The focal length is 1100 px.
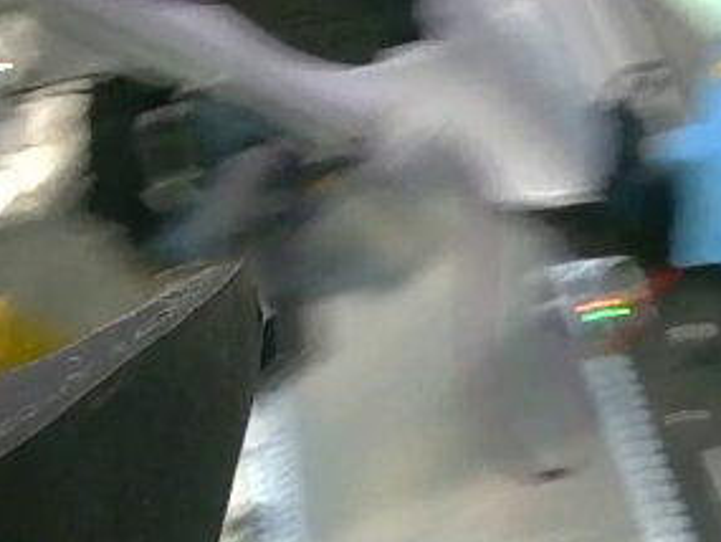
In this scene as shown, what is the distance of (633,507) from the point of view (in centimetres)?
67.8

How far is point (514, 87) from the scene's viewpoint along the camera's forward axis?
0.604 meters

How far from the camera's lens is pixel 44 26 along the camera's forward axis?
2.803ft

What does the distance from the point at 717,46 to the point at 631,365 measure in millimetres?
229

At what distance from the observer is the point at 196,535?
0.133 m

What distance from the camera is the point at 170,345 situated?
0.124 meters

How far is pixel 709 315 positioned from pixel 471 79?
232mm

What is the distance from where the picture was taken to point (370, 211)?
96.5 centimetres

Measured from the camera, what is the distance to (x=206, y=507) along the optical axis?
13.6 cm

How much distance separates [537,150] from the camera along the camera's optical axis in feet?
2.067

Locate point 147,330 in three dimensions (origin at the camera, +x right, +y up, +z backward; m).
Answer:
(-0.021, -0.006, -0.123)

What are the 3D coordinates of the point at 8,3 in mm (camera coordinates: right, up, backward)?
(-246, 193, -829)

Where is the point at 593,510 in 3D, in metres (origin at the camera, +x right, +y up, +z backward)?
(0.151, -0.153, -0.702)

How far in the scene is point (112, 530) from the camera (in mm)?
111

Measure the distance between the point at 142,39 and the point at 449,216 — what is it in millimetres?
275

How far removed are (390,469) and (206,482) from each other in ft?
2.394

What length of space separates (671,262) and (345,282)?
0.335 metres
